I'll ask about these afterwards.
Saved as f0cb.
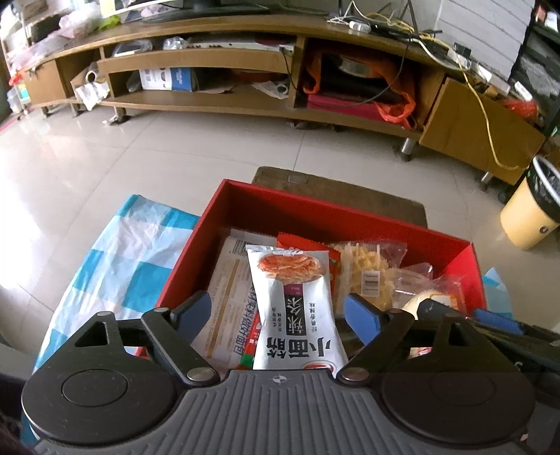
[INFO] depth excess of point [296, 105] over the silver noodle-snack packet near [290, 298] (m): 0.54
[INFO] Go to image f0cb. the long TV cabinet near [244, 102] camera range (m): 0.74
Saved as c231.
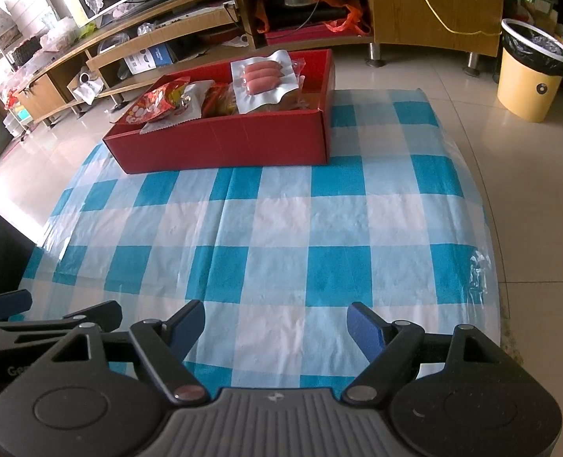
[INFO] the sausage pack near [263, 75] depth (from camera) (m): 0.28
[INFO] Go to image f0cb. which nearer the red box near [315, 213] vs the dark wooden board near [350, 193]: red box
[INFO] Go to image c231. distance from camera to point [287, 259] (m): 0.26
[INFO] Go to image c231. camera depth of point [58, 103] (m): 1.16
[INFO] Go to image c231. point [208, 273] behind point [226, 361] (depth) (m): 0.05
